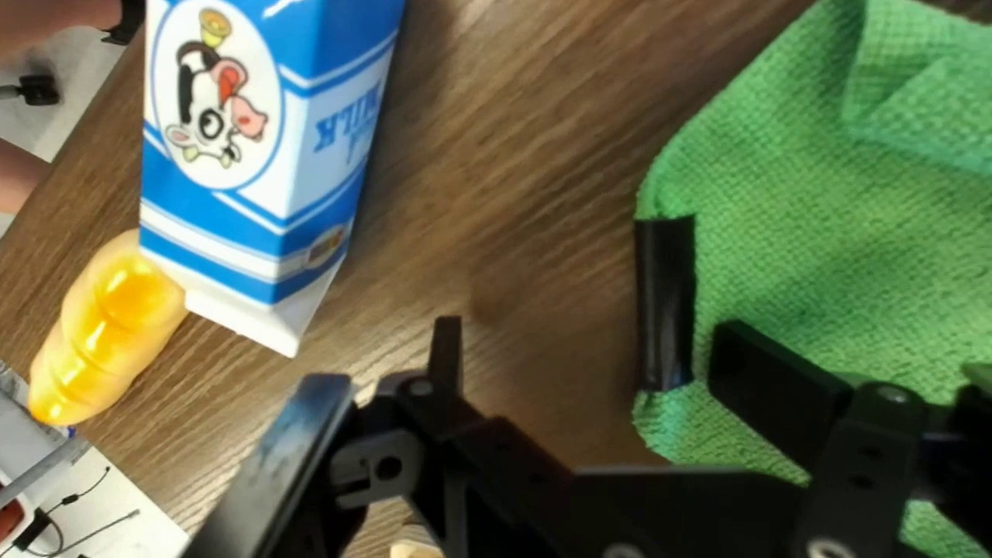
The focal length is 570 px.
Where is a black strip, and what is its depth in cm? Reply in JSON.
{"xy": [666, 302], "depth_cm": 14.6}
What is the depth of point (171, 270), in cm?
15.0
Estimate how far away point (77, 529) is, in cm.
149.6
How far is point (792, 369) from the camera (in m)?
0.127
